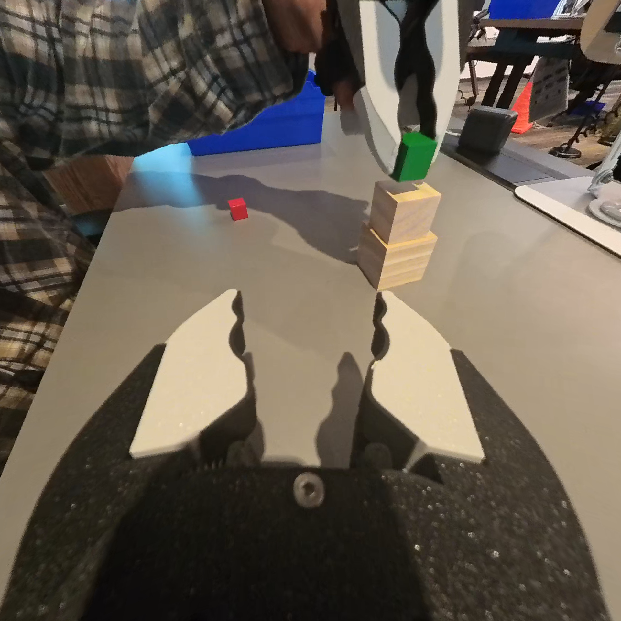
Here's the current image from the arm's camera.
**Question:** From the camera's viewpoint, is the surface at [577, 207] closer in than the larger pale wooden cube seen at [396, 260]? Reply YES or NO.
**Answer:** NO.

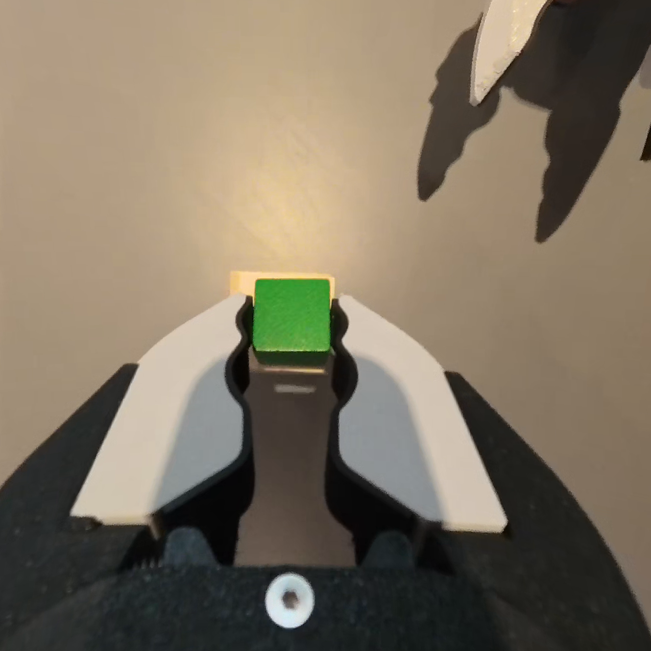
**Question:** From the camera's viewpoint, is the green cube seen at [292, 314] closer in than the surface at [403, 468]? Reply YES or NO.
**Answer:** NO.

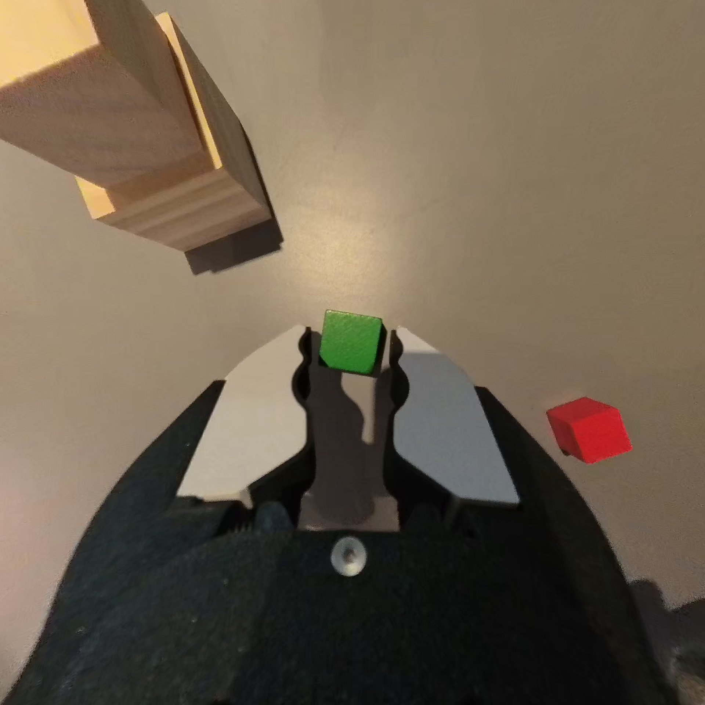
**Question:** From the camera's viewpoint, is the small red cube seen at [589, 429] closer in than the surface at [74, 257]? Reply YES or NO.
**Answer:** YES.

